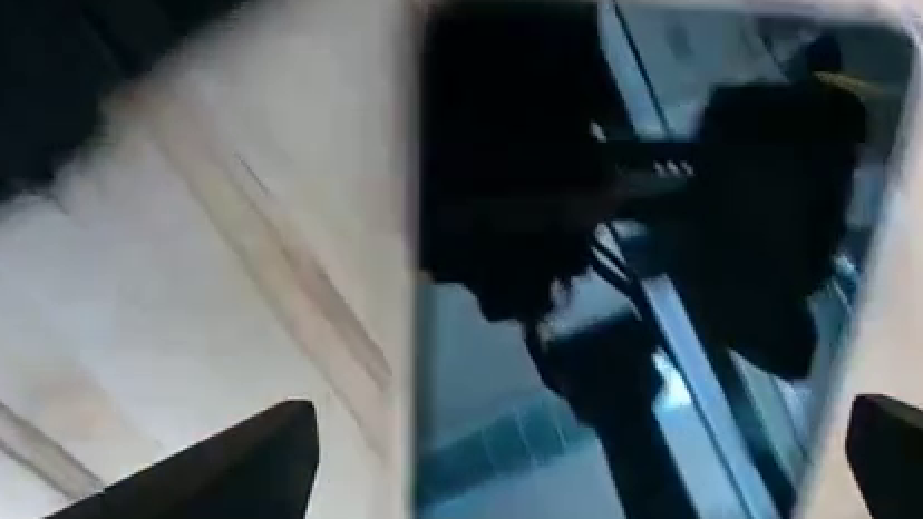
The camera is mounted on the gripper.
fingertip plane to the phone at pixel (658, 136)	1.6 cm
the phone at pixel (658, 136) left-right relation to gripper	right
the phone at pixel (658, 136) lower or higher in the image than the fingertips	higher
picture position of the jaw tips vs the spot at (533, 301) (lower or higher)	lower
